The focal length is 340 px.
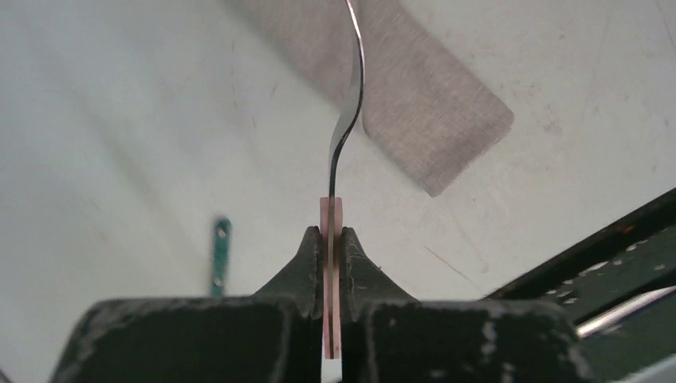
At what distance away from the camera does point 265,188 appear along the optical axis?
0.302m

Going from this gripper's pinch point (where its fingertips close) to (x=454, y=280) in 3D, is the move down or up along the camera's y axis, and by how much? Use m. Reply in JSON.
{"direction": "down", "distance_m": 0.063}

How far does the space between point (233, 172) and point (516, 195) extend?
252 millimetres

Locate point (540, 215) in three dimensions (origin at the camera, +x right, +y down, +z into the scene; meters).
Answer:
(0.181, 0.020, 0.306)

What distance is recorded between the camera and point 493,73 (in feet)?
0.932

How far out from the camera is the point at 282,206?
0.305 meters

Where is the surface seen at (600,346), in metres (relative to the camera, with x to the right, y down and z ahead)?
(0.251, 0.147, 0.326)

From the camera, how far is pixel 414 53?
260 millimetres

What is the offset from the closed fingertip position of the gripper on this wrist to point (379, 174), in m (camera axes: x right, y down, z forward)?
(0.036, -0.034, 0.150)

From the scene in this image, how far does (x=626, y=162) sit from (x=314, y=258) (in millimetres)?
328

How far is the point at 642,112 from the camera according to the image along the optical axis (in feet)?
0.949

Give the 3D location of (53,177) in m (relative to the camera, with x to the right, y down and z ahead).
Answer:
(-0.255, -0.014, 0.301)

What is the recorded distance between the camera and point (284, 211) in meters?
0.306

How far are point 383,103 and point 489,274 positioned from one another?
0.185m

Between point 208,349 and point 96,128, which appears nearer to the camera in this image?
point 208,349

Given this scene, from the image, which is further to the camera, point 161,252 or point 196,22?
point 161,252

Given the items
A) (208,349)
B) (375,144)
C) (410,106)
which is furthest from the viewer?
(375,144)

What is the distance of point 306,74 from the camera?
0.927 feet

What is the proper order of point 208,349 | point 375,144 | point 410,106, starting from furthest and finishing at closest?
point 375,144 > point 410,106 > point 208,349

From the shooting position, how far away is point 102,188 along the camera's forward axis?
0.993 ft

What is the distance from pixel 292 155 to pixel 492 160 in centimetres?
17.4

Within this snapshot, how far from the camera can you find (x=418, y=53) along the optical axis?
259 mm

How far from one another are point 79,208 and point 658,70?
1.688 feet

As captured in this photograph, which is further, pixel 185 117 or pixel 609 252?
pixel 609 252

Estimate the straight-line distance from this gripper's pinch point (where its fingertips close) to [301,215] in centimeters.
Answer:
16.0

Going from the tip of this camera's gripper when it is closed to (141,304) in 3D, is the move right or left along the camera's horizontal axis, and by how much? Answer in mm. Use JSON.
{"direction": "left", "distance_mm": 18}

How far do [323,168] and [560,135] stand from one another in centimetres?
20.7
